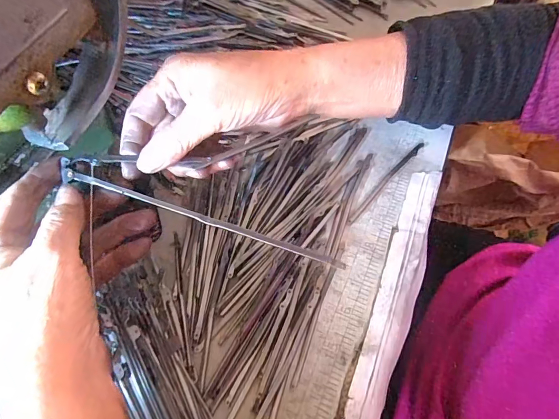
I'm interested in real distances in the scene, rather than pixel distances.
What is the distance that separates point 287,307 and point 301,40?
0.844 feet

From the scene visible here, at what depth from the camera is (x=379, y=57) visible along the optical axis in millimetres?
247

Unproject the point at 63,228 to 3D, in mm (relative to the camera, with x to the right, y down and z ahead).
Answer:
(-110, 10, 187)

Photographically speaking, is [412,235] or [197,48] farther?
[197,48]

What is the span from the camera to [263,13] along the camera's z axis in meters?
0.377

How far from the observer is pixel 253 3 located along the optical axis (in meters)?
0.385

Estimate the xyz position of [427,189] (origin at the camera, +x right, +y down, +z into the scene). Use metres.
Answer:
(0.115, -0.015, 0.293)

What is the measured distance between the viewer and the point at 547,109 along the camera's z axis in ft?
0.910

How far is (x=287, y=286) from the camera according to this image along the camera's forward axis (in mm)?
252

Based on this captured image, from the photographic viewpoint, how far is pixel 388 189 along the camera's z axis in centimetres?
29.4

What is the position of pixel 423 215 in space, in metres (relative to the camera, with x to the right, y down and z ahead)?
(0.107, 0.005, 0.283)

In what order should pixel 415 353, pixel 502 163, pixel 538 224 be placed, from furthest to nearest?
pixel 538 224
pixel 502 163
pixel 415 353

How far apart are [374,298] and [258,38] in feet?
0.863

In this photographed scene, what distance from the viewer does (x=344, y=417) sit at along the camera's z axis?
220mm

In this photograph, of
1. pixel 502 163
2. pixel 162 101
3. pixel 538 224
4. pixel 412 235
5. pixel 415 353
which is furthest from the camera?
pixel 538 224

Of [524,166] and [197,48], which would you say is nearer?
[197,48]

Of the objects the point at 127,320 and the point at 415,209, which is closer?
the point at 127,320

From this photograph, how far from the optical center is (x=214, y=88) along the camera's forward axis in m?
0.215

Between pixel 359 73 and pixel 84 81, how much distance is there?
172 mm

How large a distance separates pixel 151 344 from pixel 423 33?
279 millimetres

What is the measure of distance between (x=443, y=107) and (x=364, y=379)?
199mm

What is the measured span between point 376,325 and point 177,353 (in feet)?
0.420

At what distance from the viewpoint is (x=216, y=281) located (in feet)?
0.841
